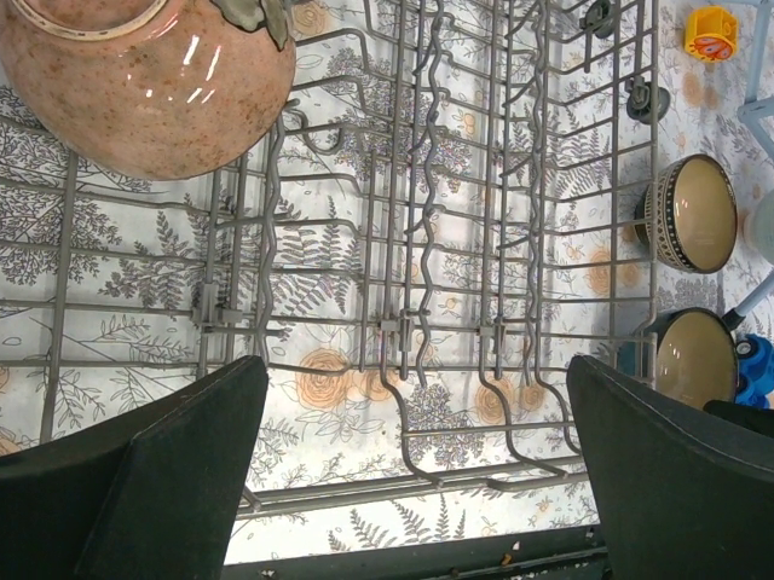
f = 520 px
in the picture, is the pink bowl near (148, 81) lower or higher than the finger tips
higher
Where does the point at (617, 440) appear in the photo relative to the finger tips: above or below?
below
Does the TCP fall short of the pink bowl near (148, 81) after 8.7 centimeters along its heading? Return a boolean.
true
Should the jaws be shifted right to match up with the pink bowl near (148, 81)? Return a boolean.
false
